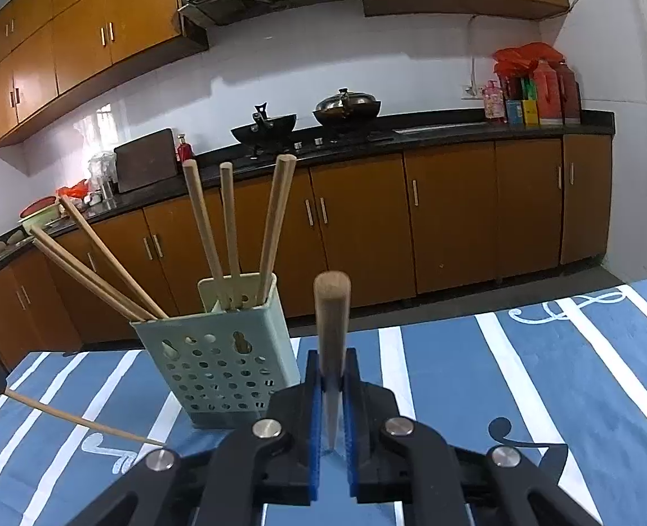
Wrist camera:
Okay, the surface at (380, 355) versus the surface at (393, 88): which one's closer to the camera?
The surface at (380, 355)

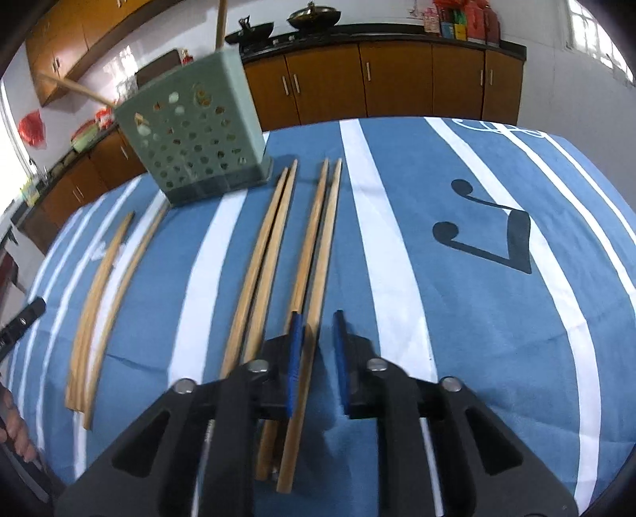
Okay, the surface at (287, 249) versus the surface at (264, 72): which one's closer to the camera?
The surface at (287, 249)

